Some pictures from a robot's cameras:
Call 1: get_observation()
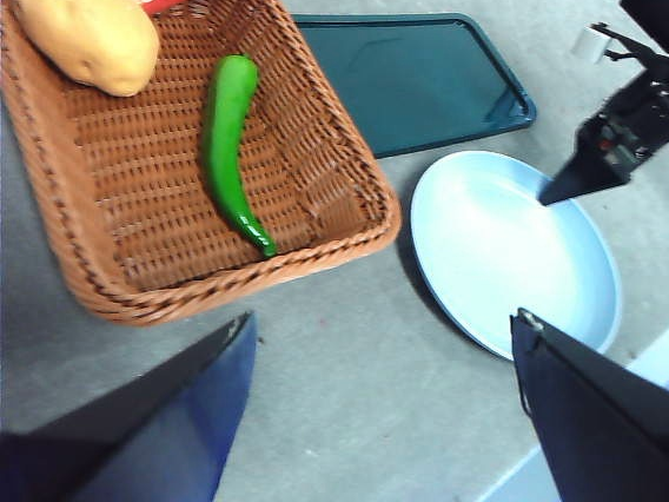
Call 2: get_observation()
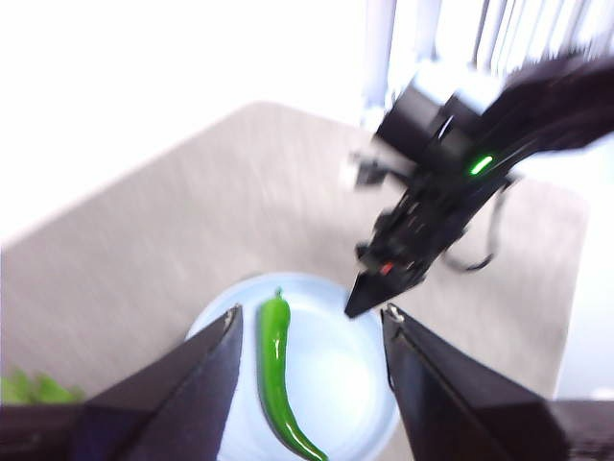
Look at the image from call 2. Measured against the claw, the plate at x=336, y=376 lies right.
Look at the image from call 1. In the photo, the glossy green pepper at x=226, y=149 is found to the left of the gripper.
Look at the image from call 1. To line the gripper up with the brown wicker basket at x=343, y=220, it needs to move 2.9 cm to the left.
